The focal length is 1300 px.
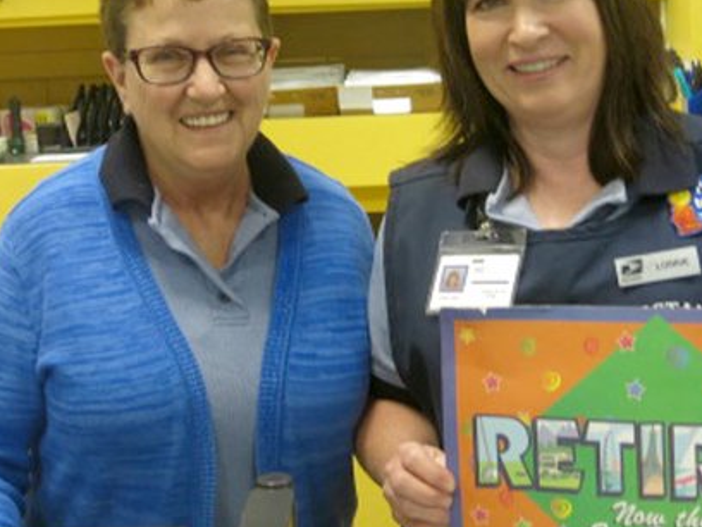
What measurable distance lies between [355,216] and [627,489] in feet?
1.87

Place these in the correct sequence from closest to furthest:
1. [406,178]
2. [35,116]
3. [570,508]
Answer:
[570,508] → [406,178] → [35,116]

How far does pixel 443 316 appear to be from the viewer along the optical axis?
1.14 metres

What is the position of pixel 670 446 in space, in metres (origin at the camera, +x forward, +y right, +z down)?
(1.04, 0.25, 0.15)

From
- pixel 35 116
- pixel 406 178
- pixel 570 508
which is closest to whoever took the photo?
pixel 570 508

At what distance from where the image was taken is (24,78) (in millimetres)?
4068

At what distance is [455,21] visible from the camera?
132 centimetres

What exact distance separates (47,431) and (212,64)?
17.6 inches

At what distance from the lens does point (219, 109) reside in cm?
139

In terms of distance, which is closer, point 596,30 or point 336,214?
point 596,30

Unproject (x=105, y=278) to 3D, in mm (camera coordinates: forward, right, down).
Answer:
(1402, -264, 16)

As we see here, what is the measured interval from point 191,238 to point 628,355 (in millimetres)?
578

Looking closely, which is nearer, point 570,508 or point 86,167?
point 570,508

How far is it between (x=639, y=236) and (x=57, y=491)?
0.70m

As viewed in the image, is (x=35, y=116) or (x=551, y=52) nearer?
(x=551, y=52)

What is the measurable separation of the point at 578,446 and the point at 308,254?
477mm

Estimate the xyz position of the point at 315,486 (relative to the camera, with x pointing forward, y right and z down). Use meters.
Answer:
(1.44, -0.04, 0.25)

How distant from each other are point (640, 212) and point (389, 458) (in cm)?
35

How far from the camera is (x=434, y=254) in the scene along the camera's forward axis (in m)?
1.29

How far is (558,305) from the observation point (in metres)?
1.16

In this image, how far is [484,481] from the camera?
1.12 meters

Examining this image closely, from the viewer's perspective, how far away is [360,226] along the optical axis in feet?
4.96

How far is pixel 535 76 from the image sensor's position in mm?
1258
